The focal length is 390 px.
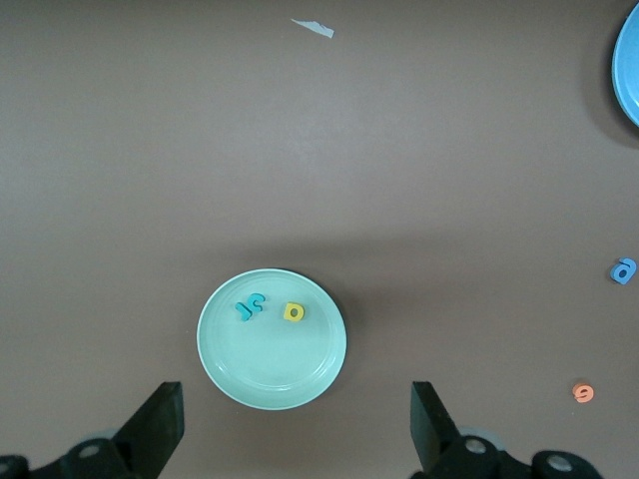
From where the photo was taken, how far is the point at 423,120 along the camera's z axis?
1.600 ft

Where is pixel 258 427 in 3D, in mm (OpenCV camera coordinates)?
(-93, 266, 557)

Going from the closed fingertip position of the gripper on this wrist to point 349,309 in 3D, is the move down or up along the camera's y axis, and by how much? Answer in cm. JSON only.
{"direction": "down", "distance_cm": 2.8}

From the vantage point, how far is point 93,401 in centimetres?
55.4

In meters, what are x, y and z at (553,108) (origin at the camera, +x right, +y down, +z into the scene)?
(0.291, -0.171, 0.483)

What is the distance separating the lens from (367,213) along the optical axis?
0.51m

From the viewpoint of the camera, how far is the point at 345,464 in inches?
22.21

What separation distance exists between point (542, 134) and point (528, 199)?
83 millimetres

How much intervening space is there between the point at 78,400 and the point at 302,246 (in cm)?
39.6

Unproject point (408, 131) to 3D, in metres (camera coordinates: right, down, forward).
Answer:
(0.109, -0.143, 0.490)

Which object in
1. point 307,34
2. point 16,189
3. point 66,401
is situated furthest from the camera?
point 66,401

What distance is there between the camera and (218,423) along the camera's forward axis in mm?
557

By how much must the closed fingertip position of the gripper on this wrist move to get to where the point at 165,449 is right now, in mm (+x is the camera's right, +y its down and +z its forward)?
(-44, 9, -31)

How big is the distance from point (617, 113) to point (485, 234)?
0.22 metres

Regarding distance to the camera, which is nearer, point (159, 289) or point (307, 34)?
point (307, 34)

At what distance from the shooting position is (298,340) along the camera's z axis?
1.741 ft

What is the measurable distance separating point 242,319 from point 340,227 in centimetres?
18.4

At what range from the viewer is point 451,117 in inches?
19.16

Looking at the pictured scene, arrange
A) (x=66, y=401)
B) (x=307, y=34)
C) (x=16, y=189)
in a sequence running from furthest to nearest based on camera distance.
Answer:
(x=66, y=401) > (x=16, y=189) > (x=307, y=34)

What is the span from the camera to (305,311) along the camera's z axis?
0.52m

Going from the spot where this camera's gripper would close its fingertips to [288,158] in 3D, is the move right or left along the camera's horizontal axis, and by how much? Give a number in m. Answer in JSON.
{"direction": "left", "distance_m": 0.034}

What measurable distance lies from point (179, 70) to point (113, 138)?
12.2 cm

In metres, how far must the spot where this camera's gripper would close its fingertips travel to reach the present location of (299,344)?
0.38

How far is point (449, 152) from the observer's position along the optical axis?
49.3 cm

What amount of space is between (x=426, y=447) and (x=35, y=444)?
673mm
